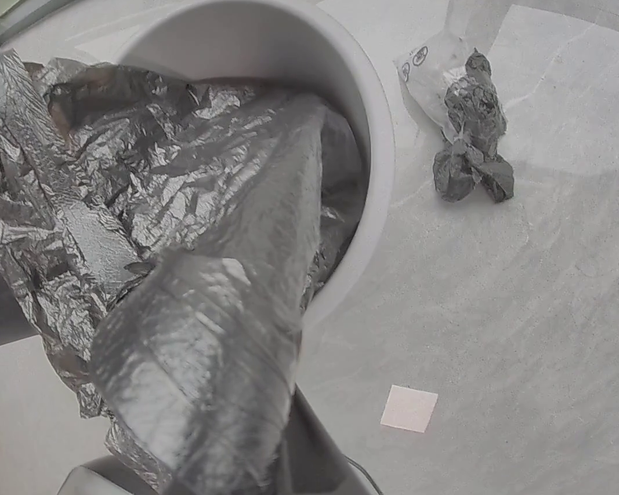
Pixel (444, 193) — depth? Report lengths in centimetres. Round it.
approximately 32 centimetres
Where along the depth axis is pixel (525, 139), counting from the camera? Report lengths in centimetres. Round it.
approximately 32 centimetres
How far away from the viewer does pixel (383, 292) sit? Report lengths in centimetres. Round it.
approximately 38 centimetres
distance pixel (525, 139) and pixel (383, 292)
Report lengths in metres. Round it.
approximately 0.26 metres
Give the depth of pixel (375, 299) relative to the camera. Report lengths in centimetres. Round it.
approximately 38 centimetres
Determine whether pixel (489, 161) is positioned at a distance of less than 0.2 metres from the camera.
no
